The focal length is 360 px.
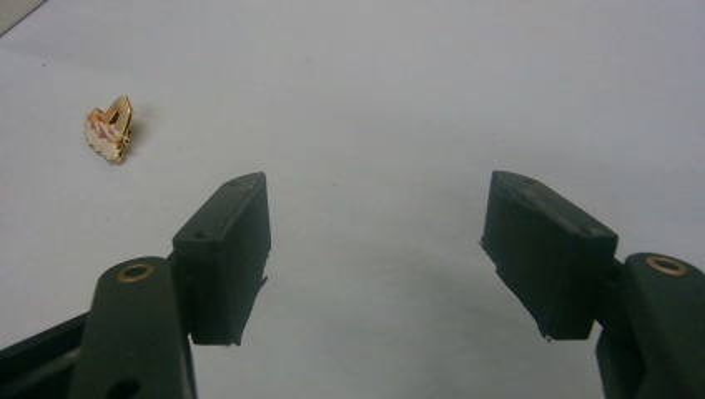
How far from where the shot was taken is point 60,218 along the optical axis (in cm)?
16.4

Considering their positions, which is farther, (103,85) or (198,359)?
(103,85)

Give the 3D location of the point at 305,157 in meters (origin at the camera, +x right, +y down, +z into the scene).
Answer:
(-0.021, -0.020, 0.167)

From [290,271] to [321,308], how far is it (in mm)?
19

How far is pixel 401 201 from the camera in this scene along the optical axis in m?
0.150

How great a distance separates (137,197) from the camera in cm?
16.5

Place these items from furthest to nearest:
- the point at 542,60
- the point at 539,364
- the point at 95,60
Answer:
the point at 95,60, the point at 542,60, the point at 539,364

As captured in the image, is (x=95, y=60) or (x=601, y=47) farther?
(x=95, y=60)

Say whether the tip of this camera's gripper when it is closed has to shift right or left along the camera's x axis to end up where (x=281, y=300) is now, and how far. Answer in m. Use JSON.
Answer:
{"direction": "left", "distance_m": 0.035}

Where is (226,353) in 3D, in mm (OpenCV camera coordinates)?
(-44, 54, 126)

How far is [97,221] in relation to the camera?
0.161m

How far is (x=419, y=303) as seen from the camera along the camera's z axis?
128 millimetres

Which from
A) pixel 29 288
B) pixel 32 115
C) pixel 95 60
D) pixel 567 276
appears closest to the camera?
pixel 567 276

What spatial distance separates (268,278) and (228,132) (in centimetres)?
8.2

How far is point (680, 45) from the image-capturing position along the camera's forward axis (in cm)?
17.9

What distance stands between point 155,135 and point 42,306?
0.089m

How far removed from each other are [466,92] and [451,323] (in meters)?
0.112

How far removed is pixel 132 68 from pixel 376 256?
7.45 inches

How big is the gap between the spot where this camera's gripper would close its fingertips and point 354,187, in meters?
0.046

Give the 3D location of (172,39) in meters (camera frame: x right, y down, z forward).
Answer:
(-0.113, -0.102, 0.226)

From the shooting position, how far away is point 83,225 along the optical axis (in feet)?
0.527

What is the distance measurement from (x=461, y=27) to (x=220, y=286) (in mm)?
195

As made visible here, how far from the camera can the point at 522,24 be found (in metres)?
0.199

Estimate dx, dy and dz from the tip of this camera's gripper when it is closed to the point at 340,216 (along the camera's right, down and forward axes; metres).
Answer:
(-0.014, -0.001, 0.037)

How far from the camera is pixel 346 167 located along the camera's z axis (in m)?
0.162

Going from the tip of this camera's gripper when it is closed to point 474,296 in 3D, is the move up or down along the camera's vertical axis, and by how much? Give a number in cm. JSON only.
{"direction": "down", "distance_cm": 2.6}

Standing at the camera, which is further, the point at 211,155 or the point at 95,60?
the point at 95,60
